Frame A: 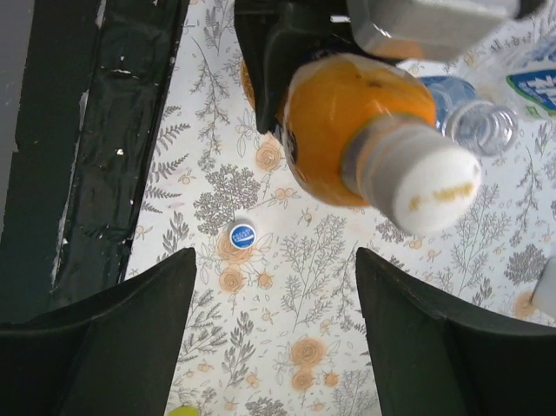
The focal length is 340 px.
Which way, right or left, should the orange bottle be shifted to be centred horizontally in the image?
left
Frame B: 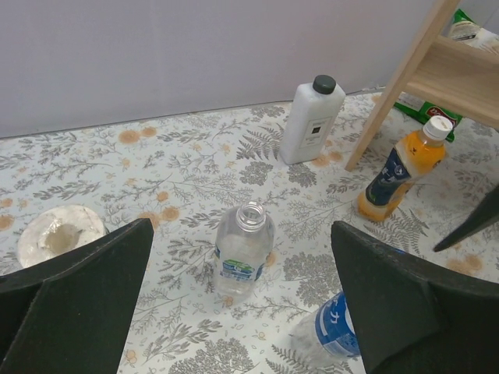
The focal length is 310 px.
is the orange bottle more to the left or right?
right
